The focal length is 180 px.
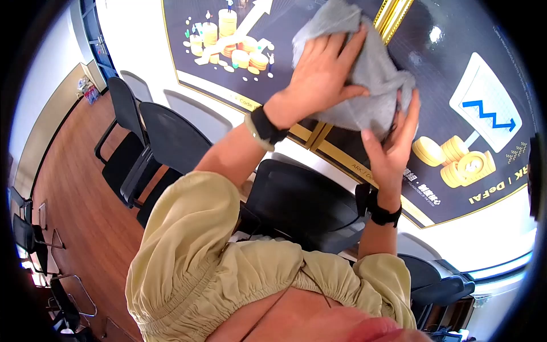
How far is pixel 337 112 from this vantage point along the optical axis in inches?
10.92

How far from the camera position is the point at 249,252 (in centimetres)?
22.6

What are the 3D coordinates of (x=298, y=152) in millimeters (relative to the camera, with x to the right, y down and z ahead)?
(77, -81, 570)

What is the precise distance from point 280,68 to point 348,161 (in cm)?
27.3

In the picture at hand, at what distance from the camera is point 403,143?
18.4 centimetres

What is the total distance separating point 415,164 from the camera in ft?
0.94

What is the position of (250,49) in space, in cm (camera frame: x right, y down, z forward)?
(-4.7, -25.0, 27.4)

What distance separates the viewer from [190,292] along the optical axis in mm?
131

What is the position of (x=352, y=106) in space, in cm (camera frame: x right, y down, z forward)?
(12.8, -11.5, 25.1)

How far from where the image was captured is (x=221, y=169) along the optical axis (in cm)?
26.8

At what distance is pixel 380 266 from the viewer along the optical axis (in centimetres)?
25.0

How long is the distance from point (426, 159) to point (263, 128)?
32.7cm

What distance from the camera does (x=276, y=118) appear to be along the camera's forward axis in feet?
0.79

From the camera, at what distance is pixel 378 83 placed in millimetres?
175

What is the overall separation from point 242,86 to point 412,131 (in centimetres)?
36.7
